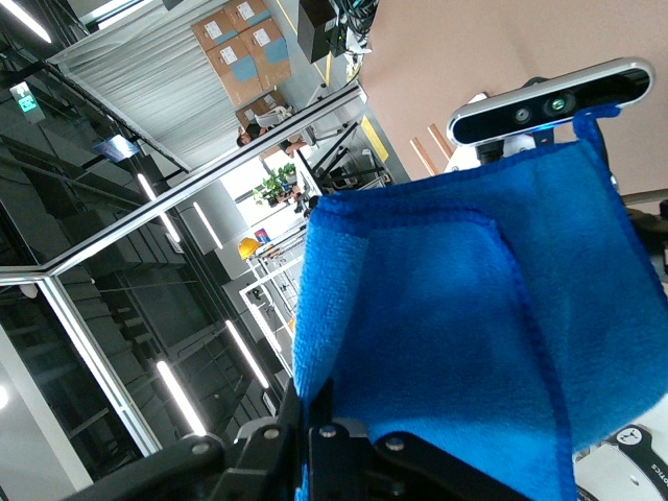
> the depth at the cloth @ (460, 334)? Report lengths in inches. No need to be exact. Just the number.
6
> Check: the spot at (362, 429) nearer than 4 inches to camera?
nope
